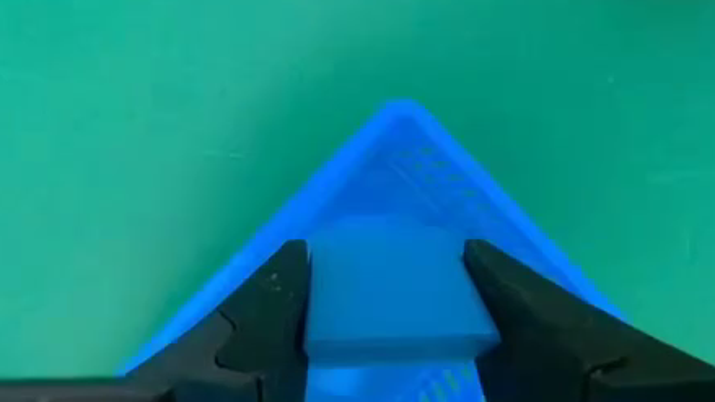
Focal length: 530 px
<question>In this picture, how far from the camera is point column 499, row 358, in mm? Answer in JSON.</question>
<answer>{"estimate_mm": 84}</answer>
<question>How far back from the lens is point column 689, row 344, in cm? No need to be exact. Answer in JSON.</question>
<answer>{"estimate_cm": 25}</answer>
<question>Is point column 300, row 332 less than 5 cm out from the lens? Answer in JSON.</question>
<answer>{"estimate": false}</answer>
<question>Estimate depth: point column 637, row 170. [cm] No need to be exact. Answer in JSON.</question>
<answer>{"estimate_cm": 23}</answer>
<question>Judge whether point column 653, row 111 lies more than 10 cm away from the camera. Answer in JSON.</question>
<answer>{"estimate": true}</answer>
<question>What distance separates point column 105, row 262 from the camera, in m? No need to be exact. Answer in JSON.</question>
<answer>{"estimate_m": 0.22}</answer>
